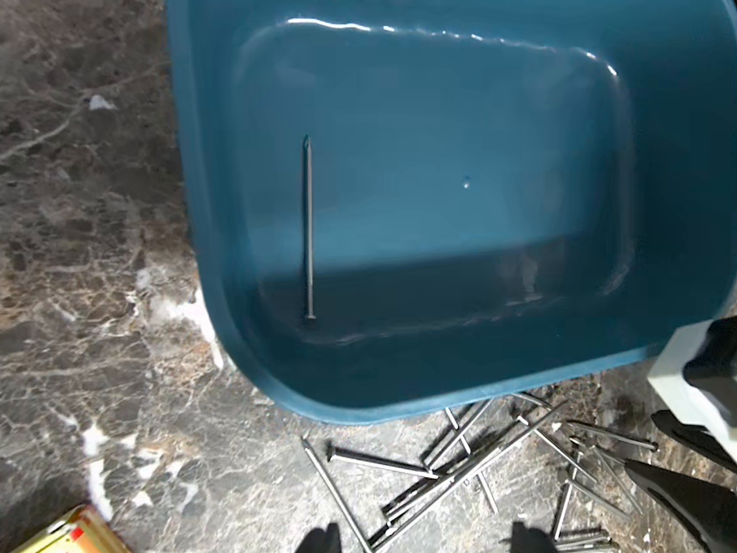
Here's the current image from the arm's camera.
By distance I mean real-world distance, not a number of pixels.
The segment joining point (508, 112) and point (706, 278) has a length of 0.131 meters.
Comparing how far point (508, 112) and point (724, 528) are from the camera, the nearer is point (724, 528).
A straight line from point (294, 79) to point (383, 215) would be 0.066 meters long.
Of point (43, 402) and point (368, 468), the one nearer the lens is point (43, 402).
